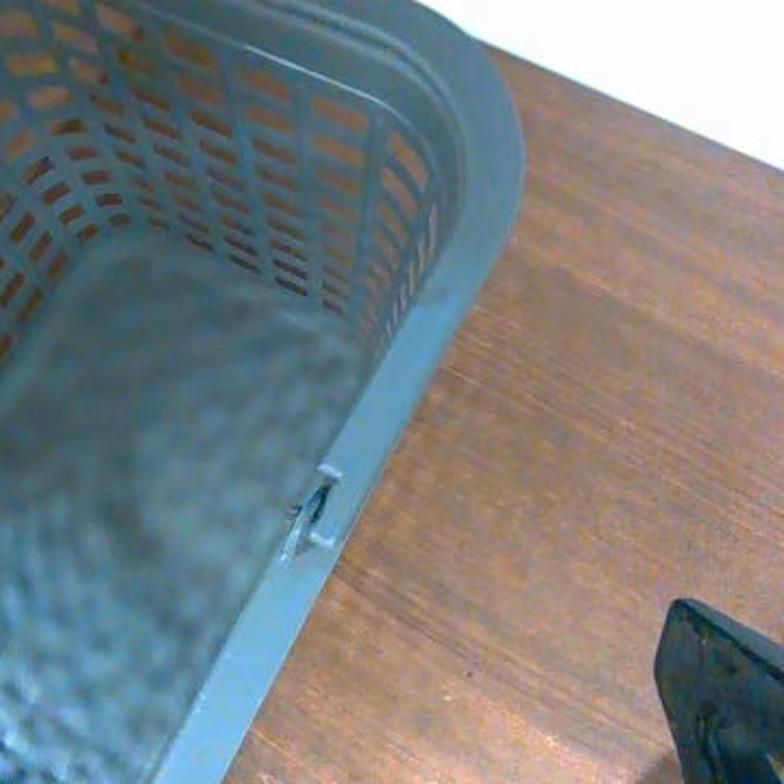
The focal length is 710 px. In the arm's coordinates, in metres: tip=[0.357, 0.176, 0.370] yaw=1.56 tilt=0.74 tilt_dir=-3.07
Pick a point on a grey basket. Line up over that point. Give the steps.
Grey basket: at (170, 186)
Where the gripper would land: (359, 606)
Error right in the picture ≈ -0.109 m
Error up in the picture ≈ 0.242 m
Picture right, in the arm's axes = (cos(yaw), sin(yaw)) = (cos(1.56), sin(1.56)) = (0.011, 1.000)
Picture up, in the arm's axes = (-sin(yaw), cos(yaw)) = (-1.000, 0.011)
Move = error right * picture right + error up * picture up = -0.109 * (0.011, 1.000) + 0.242 * (-1.000, 0.011) = (-0.243, -0.106) m
Target = tip + move = (0.357, 0.176) + (-0.243, -0.106) = (0.114, 0.070) m
Length of the move = sqrt((-0.243)^2 + (-0.106)^2) = 0.265 m
Already lined up (within 0.02 m)? 0.265 >= 0.02, so no
